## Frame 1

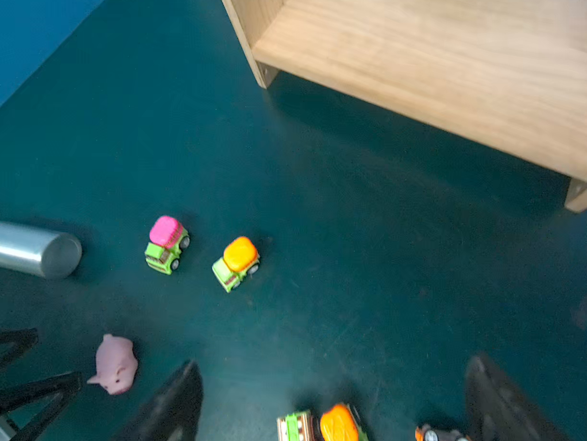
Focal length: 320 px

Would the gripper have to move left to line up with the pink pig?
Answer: yes
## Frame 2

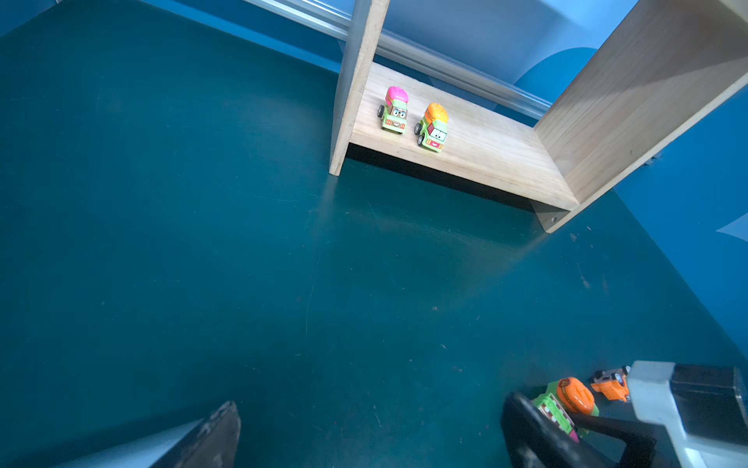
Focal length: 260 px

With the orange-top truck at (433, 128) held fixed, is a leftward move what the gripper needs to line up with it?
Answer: no
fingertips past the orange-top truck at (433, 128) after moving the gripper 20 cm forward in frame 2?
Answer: no
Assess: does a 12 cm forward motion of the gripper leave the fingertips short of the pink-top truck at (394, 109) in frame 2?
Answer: yes
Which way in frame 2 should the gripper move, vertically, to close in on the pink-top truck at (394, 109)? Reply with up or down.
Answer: up
